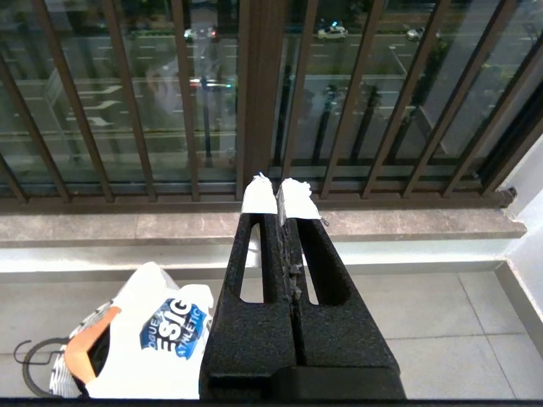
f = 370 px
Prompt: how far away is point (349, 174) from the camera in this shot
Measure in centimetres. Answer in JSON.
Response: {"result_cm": 111.7}

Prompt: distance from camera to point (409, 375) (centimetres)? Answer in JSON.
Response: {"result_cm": 116.0}

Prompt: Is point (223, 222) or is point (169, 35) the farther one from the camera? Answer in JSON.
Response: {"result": "point (223, 222)"}

